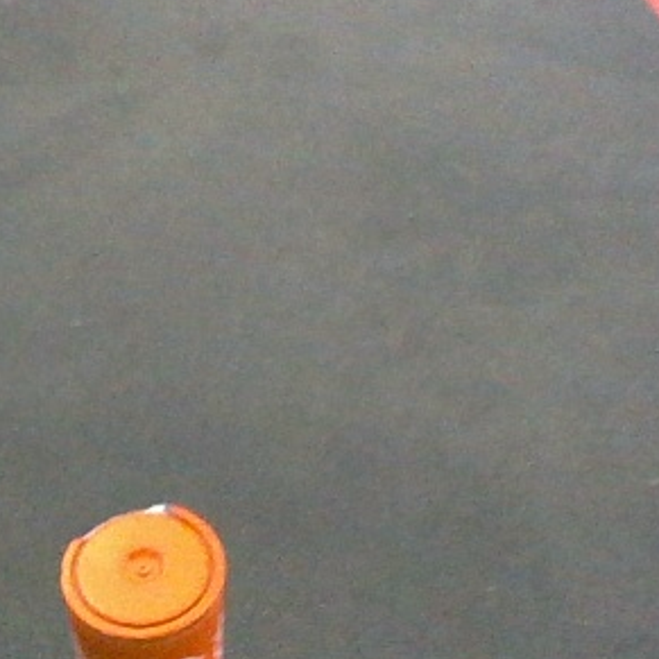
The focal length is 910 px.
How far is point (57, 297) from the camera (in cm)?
49.4
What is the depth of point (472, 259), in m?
0.547
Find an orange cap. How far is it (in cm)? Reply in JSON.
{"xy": [141, 583], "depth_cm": 25.1}
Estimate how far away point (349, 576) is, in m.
0.354
